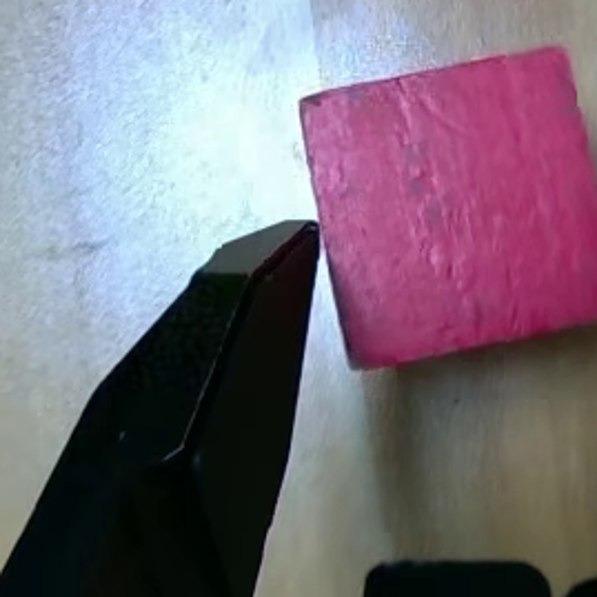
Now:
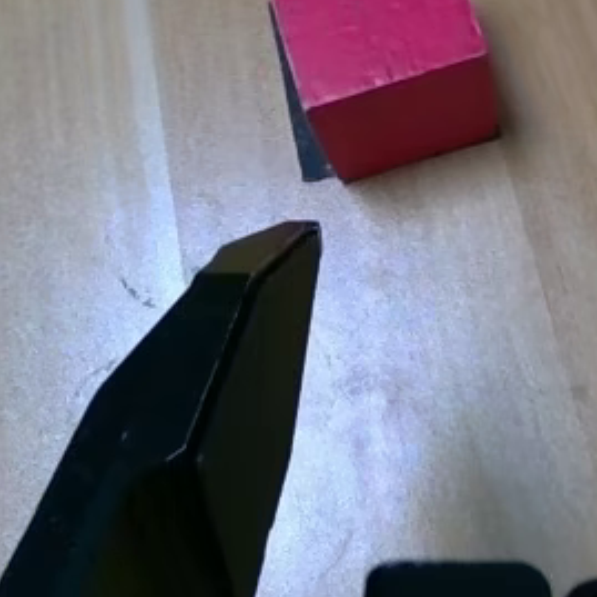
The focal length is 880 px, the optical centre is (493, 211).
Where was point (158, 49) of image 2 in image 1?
out of view
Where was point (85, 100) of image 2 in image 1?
out of view
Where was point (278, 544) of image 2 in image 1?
[379, 56]
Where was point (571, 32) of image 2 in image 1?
out of view
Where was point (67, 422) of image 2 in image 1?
out of view
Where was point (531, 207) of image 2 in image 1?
out of view
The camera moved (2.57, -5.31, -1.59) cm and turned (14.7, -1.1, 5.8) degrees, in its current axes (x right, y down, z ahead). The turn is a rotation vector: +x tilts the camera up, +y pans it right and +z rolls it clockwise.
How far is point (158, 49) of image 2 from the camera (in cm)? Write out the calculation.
Same point in image 1: out of view, so can't triangulate
Depth by eye ≈ 22.4 cm
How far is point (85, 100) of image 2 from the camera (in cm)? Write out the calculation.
Same point in image 1: out of view, so can't triangulate
Depth by eye ≈ 21.9 cm
